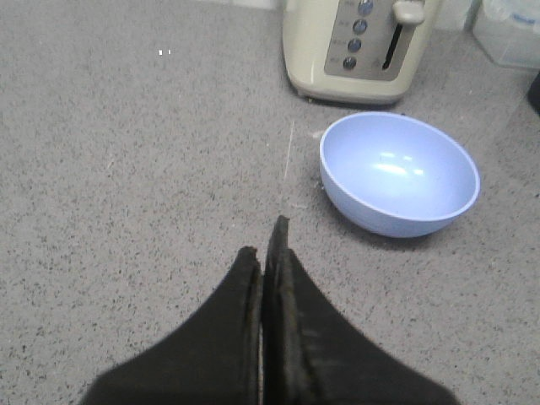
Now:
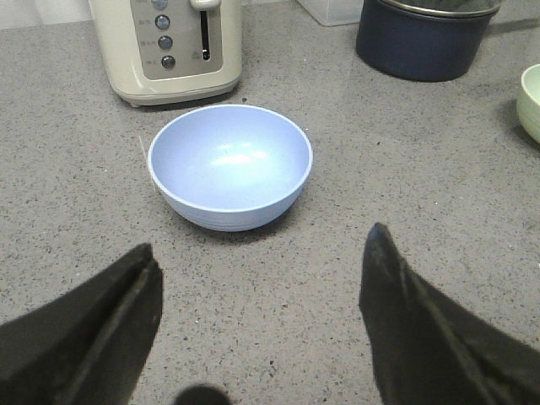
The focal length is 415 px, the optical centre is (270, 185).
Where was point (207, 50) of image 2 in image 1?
[388, 60]
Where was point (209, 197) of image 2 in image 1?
[357, 195]
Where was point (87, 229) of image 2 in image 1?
[245, 189]
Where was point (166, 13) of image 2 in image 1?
[367, 20]
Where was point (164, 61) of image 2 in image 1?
[346, 61]
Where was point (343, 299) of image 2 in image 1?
[474, 335]
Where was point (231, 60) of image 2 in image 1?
[406, 75]
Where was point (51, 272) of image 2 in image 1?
[211, 216]
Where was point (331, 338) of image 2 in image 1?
[455, 366]
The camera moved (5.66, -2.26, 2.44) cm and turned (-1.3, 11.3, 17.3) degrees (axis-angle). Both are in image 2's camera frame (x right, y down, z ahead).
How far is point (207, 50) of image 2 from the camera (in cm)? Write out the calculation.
Same point in image 1: (388, 60)
Lens distortion: small
Corrected for the turn = (388, 60) rotated by (1.3, -11.3, -17.3) degrees = (262, 36)
Parallax in x = 262 - 207 = 55 px
Pixels from centre = 262 - 270 = -8 px
Depth = (focal length * move right - pixels from centre * move ahead) / parallax = (415 * 5.66 - (-8) * 2.44) / 55 = (2348.9 - (-19.52)) / 55 = 2368.42 / 55 = 43.1 cm
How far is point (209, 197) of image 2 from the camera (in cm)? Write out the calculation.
Same point in image 1: (357, 195)
Lens distortion: small
Corrected for the turn = (357, 195) rotated by (1.3, -11.3, -17.3) degrees = (273, 172)
Parallax in x = 273 - 209 = 64 px
Pixels from centre = 273 - 270 = 3 px
Depth = (focal length * move right - pixels from centre * move ahead) / parallax = (415 * 5.66 - 3 * 2.44) / 64 = (2348.9 - 7.32) / 64 = 2341.58 / 64 = 36.6 cm
